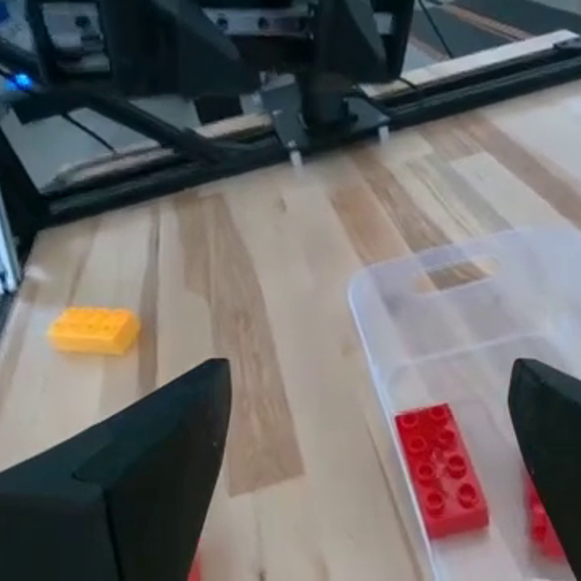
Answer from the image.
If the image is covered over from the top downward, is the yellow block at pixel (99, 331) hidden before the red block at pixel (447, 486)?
yes
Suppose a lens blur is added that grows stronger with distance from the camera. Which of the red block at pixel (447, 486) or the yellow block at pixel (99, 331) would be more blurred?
the yellow block
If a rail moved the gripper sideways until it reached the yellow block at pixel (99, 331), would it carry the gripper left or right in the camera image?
left
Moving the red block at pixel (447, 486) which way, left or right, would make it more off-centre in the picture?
right
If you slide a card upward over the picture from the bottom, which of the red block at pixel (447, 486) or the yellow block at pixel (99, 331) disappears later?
the yellow block
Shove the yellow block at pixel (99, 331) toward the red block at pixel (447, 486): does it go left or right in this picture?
right
